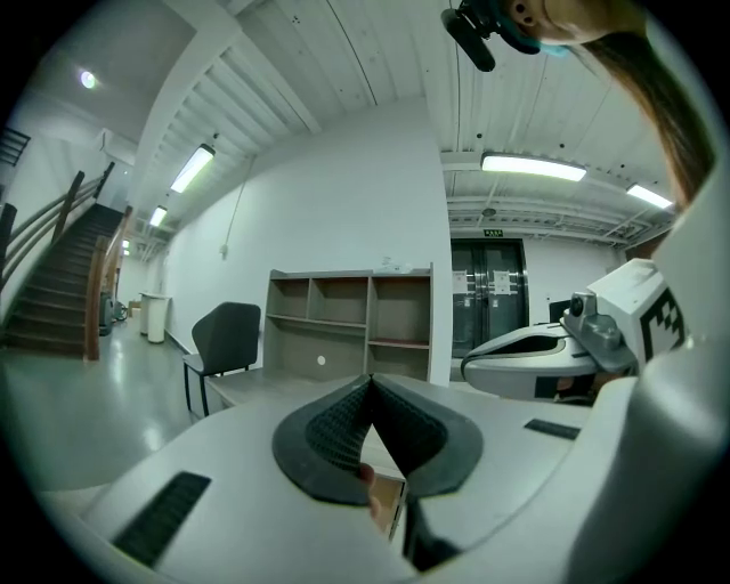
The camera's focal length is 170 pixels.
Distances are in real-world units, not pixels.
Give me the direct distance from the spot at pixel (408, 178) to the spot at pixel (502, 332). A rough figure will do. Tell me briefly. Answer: Just about 3290 millimetres.
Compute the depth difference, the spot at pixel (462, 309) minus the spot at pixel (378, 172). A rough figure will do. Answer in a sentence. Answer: It's 2092 millimetres deeper.
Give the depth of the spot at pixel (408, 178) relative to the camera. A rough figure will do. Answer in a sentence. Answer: That's 854 millimetres.
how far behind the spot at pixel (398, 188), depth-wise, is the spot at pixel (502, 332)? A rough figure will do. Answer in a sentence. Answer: That's about 1837 millimetres.
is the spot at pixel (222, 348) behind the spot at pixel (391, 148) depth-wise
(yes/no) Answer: no
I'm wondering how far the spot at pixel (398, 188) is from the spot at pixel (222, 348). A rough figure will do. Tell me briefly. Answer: 1289 millimetres or so.
